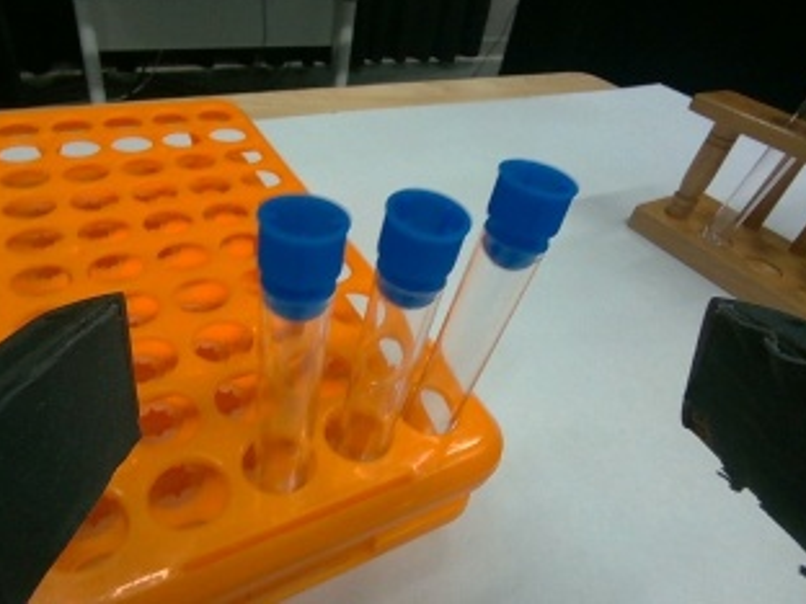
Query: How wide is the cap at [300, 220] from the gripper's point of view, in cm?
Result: ~1.4 cm.
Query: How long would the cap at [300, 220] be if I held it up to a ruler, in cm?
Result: ~2.2 cm.
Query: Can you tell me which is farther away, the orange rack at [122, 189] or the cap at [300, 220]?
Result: The orange rack.
